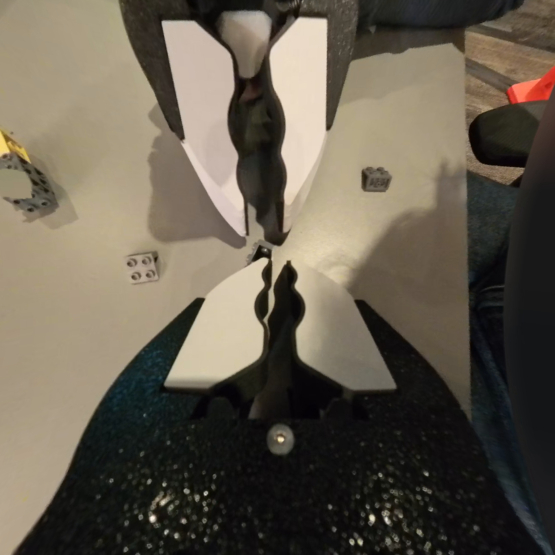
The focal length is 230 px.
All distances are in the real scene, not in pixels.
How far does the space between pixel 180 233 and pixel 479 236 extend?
283 millimetres

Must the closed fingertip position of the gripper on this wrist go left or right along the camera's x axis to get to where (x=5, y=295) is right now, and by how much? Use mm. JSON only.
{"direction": "left", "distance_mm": 155}

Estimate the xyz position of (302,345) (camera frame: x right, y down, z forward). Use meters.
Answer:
(0.008, 0.022, 0.076)

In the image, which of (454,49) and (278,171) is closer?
(278,171)

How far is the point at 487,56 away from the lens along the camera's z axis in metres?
1.258

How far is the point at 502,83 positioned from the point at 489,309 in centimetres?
173.7

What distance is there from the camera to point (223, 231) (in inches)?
5.96

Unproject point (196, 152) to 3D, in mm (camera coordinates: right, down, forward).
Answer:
(-38, -59, 110)

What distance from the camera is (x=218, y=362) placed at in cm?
7.0

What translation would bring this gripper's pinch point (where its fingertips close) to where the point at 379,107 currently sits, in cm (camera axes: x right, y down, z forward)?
(8.2, -12.9, 4.5)

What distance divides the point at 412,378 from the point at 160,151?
19.5 centimetres

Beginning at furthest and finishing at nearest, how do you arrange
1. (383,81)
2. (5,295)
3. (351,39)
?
(383,81)
(5,295)
(351,39)

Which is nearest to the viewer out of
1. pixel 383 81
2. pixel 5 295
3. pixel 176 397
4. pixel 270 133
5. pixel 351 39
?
pixel 176 397

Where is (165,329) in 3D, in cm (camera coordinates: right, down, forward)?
(-3.9, 1.8, 8.1)

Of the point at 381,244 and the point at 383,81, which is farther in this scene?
the point at 383,81

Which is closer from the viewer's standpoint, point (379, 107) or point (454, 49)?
point (379, 107)

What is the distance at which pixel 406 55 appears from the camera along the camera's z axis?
0.208 meters

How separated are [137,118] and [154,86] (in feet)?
0.314

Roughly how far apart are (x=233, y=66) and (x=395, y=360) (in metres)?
0.131

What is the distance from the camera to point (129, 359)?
0.127 metres

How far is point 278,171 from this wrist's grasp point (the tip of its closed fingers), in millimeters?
67

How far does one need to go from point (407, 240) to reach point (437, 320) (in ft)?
0.179

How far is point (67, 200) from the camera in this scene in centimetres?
15.0

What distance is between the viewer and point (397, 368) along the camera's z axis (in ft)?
0.226

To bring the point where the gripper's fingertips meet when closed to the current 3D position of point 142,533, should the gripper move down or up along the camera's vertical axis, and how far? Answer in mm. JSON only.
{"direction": "down", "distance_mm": 51}

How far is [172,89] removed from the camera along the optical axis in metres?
0.100

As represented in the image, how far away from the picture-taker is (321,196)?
0.163 metres
